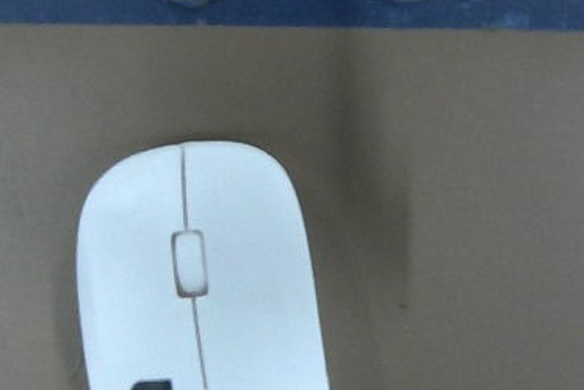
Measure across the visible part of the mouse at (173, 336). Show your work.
Physical span: about 5.6 cm
Endpoints: (84, 349), (318, 316)
Span in the image = sqrt((318 - 84)^2 + (349 - 316)^2) = 236 px
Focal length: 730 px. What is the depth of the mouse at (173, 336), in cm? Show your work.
Distance = focal length * physical span / span in the image = 730 * 5.6 / 236 = 17.3 cm
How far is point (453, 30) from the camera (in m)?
0.185
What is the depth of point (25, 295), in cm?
19.6
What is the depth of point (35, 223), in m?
0.193
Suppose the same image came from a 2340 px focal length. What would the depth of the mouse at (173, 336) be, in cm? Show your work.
Distance = focal length * physical span / span in the image = 2340 * 5.6 / 236 = 55.5 cm
